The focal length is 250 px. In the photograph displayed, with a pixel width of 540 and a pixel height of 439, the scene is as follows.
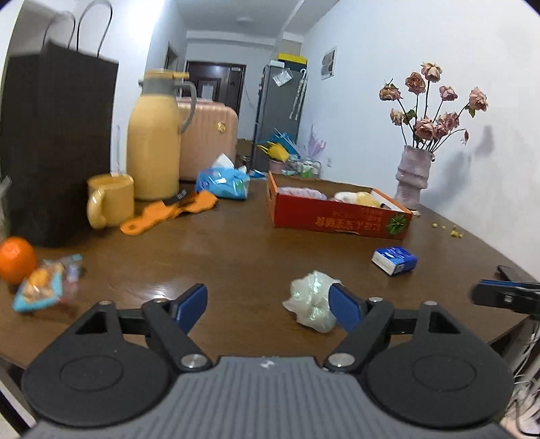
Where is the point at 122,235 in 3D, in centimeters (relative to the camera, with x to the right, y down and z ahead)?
(-25.3, 1.8, 37.9)

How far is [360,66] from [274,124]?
5.520 feet

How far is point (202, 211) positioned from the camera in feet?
1.753

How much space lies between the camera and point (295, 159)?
259.3 centimetres

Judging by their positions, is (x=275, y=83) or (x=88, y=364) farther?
(x=275, y=83)

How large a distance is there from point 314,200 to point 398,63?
1336 mm

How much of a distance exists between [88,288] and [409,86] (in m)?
0.943

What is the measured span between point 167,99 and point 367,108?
1.512 m

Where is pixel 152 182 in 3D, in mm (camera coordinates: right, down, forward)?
(-272, -100, 535)

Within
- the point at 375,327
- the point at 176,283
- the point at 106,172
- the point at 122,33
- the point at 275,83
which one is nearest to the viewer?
the point at 375,327

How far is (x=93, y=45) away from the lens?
1852mm

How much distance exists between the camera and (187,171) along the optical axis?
70.5 centimetres

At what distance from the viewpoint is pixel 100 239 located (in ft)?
1.154

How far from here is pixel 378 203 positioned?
64.0 centimetres

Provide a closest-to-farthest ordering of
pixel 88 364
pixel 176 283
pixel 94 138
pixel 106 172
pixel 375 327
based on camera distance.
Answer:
1. pixel 88 364
2. pixel 375 327
3. pixel 176 283
4. pixel 94 138
5. pixel 106 172

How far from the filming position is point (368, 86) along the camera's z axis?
152.5 centimetres

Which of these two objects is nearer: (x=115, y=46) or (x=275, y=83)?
(x=115, y=46)

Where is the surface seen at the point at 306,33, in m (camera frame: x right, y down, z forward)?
(0.554, -2.887, 2.950)

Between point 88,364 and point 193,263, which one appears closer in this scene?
point 88,364

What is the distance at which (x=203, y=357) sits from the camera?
2.29 inches

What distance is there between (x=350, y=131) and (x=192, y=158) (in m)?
1.513

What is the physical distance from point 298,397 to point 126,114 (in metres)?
3.086

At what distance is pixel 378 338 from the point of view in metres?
0.071
